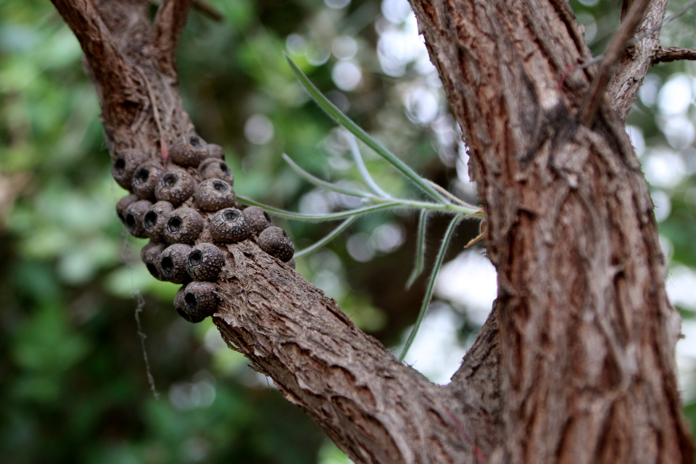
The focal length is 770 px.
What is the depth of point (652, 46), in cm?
15.4
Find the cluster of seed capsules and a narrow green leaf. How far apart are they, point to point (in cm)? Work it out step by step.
Cluster of seed capsules: at (190, 220), depth ≈ 15.4 cm
Narrow green leaf: at (320, 217), depth ≈ 17.3 cm
Difference in the image plane ≈ 2.5 cm
Depth difference = 17.3 − 15.4 = 1.9 cm
Total distance = √(difference in the image plane² + depth difference²) = √(2.5² + 1.9²) = 3.1 cm
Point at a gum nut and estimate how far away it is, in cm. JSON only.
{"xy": [214, 195], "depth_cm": 15.8}
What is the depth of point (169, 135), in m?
0.17
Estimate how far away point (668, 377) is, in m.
0.12
